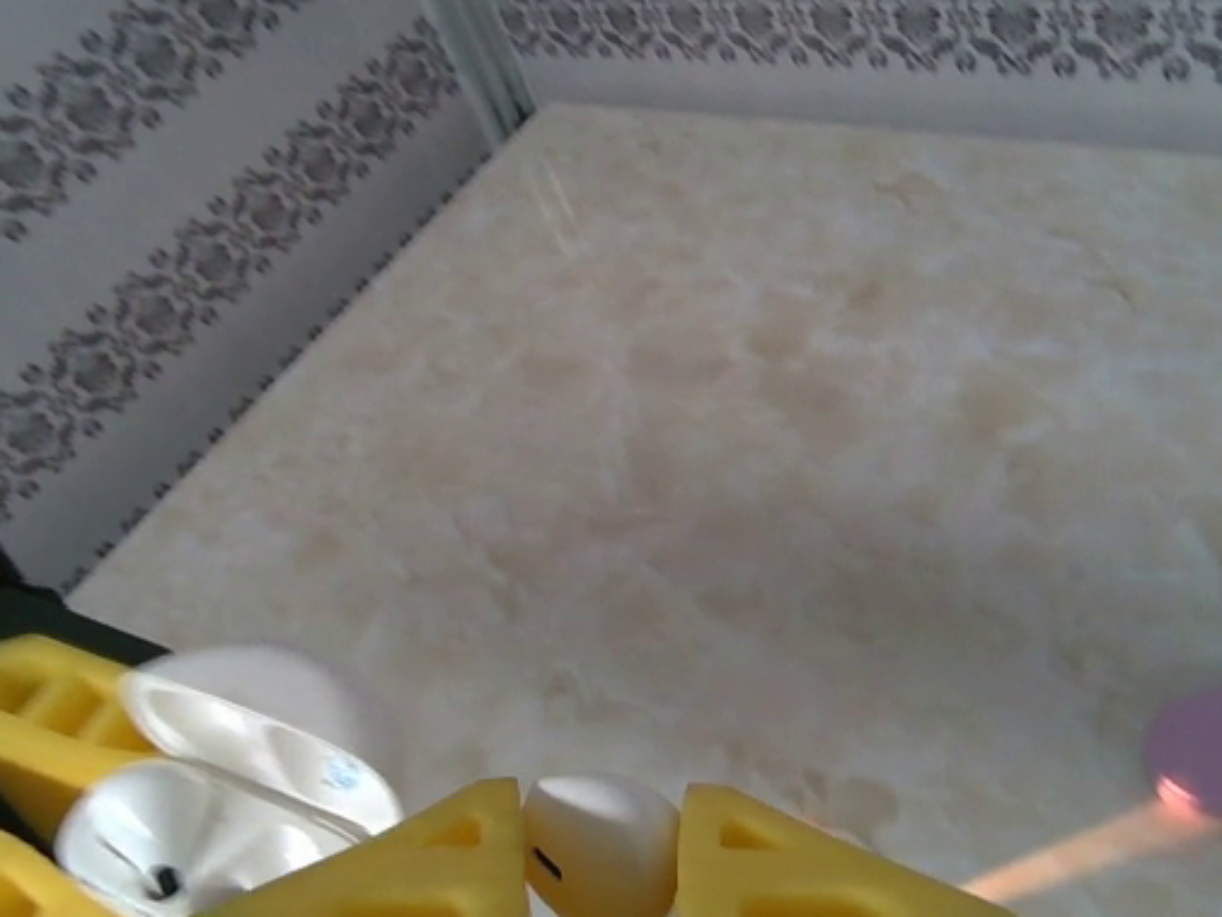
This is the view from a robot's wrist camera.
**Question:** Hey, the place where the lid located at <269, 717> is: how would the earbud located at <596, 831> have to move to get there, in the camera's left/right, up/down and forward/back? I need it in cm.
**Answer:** 4.5 centimetres to the left; 0.0 centimetres up; 4.1 centimetres forward

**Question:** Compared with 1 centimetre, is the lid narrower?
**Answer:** No

